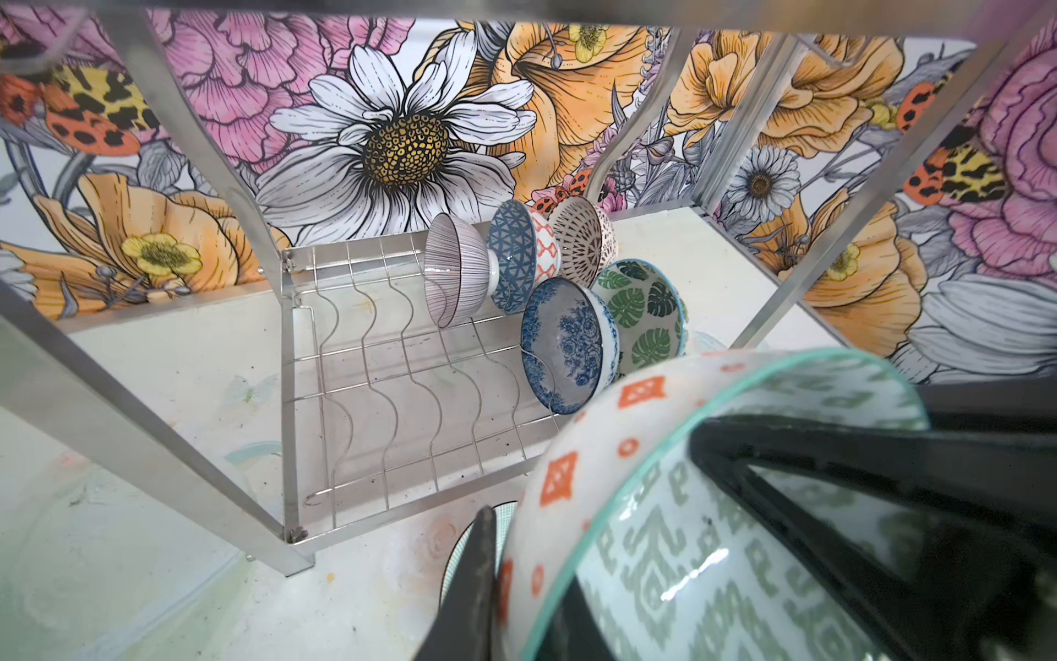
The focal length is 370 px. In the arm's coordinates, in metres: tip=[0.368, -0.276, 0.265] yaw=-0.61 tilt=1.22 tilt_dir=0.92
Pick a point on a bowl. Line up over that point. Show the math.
Bowl: pixel (570, 342)
Where the gripper would land: (512, 533)
Gap right in the picture ≈ 0.085 m
Gap up in the picture ≈ 0.222 m
Picture right, in the arm's axes = (cos(yaw), sin(yaw)) = (cos(-0.61), sin(-0.61)) = (0.820, -0.573)
Picture up, in the arm's axes = (-sin(yaw), cos(yaw)) = (0.573, 0.820)
Move = gap right · picture right + gap up · picture up = 0.085 · (0.820, -0.573) + 0.222 · (0.573, 0.820) = (0.197, 0.133) m
Target = tip + move = (0.368, -0.276) + (0.197, 0.133) = (0.565, -0.143) m
Length of the move = √(0.197² + 0.133²) = 0.238 m
Lined up before the move (within 0.02 m)? 0.238 ≥ 0.02, so no
